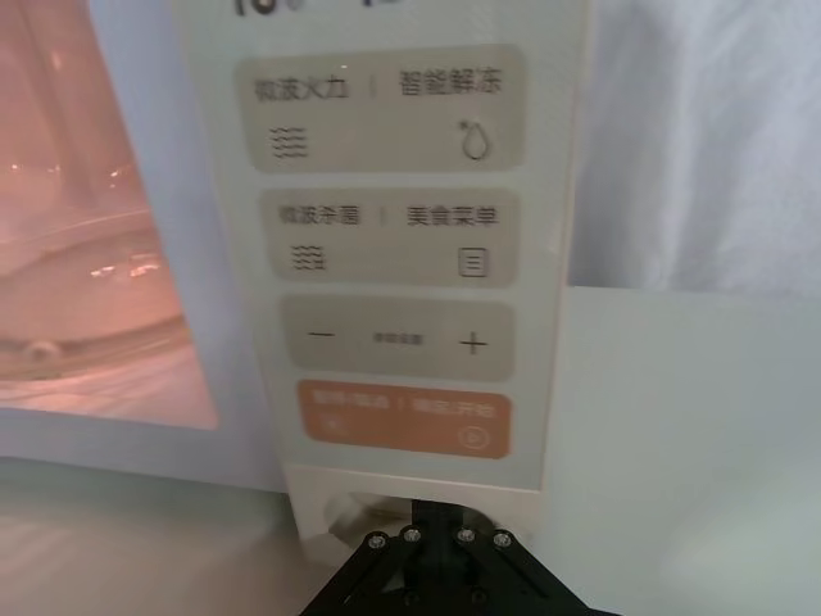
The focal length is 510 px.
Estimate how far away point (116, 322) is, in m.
0.273
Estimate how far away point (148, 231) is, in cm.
38.8
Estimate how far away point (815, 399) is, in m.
0.264
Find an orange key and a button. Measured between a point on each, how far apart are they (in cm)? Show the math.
Orange key: at (404, 419), depth ≈ 13.7 cm
Button: at (336, 511), depth ≈ 16.4 cm
Offset in the image plane ≈ 4.2 cm
Depth offset = 16.4 − 13.7 = 2.7 cm
Total distance = √(offset in the image plane² + depth offset²) = √(4.2² + 2.7²) = 5.0 cm
